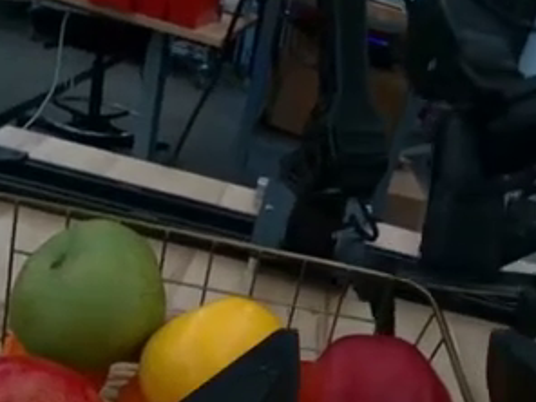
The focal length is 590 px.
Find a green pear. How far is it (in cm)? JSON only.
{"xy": [87, 303], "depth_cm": 27.9}
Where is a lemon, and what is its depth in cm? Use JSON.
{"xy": [212, 334], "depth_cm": 28.0}
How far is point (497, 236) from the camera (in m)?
0.410
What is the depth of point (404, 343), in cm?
29.2
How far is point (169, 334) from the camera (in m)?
0.281
